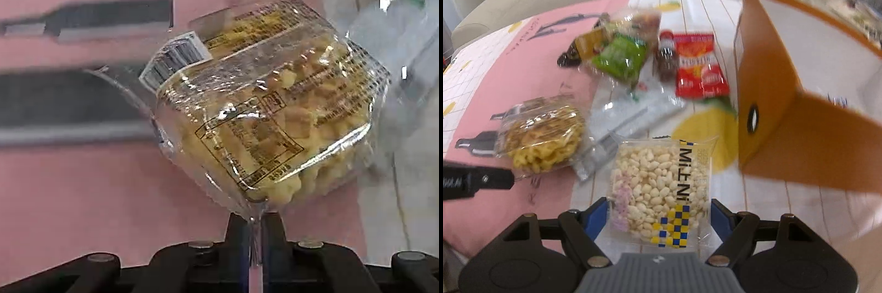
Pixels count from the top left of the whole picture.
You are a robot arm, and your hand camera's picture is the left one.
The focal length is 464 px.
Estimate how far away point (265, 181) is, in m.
0.145
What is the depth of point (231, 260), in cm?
10.0
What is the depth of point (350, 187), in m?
0.215
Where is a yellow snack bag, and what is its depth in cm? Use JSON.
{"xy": [268, 103], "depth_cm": 15.6}
